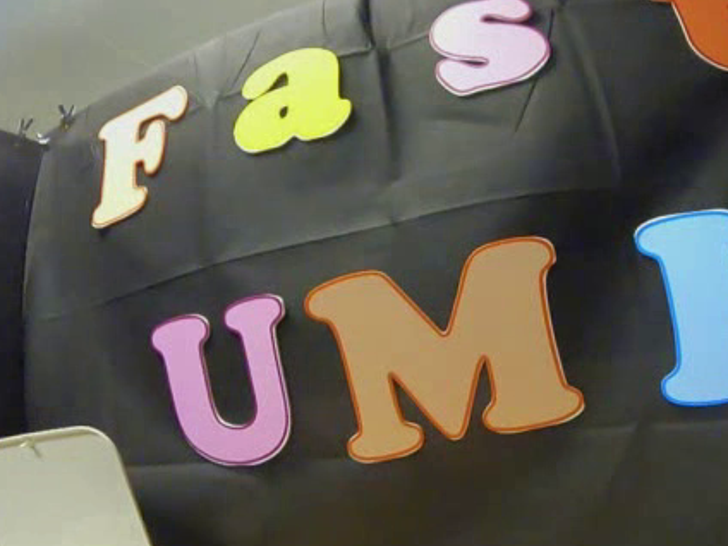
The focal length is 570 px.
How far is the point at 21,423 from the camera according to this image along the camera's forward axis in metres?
1.066

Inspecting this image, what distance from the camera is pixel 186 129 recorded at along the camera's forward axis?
1105 mm

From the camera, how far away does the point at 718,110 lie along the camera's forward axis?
672mm

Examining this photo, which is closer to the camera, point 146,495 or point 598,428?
point 598,428

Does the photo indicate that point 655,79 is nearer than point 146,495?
Yes

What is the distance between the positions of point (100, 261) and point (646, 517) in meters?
1.111

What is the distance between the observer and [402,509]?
74.0 centimetres

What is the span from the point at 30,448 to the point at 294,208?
615 millimetres

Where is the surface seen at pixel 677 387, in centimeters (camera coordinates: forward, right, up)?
(61.7, 38.9, -14.0)

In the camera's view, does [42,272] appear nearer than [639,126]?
No

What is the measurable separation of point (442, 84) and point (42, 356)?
1.017 meters

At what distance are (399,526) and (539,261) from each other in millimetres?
470

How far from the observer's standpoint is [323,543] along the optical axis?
78.5 cm

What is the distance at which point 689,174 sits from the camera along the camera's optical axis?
67.2cm

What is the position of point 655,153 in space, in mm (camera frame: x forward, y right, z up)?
(699, 378, 213)

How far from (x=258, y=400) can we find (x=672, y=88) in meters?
0.830

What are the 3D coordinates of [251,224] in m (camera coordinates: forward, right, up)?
(0.965, -0.190, 0.104)

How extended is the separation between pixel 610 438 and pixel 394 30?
85.7 cm

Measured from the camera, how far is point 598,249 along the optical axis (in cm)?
70.2

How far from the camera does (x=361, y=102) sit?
931 mm

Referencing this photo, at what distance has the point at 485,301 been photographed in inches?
29.57
